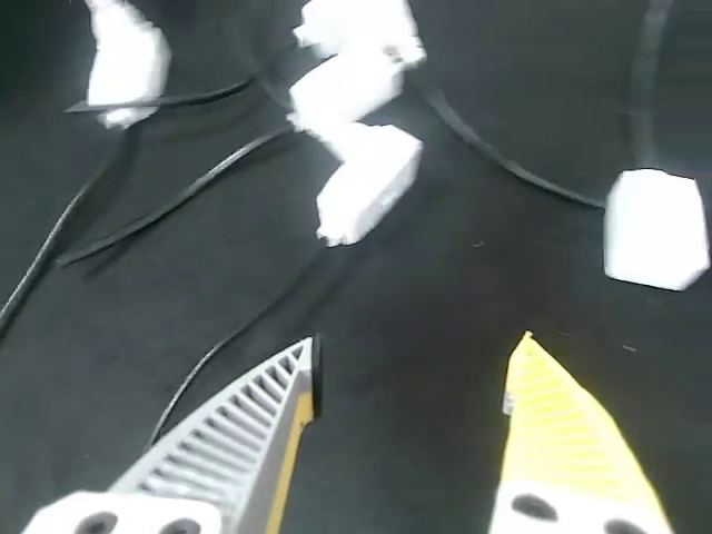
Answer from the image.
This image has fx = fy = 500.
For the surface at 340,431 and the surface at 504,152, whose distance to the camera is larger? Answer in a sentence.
The more distant is the surface at 504,152.
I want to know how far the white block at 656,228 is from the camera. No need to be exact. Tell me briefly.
Roughly 22 cm.
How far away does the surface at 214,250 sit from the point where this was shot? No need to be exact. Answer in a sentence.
The surface at 214,250 sits about 23 cm away.
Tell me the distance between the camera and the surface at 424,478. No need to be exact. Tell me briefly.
Somewhere near 19 cm.
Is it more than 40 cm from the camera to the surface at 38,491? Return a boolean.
False
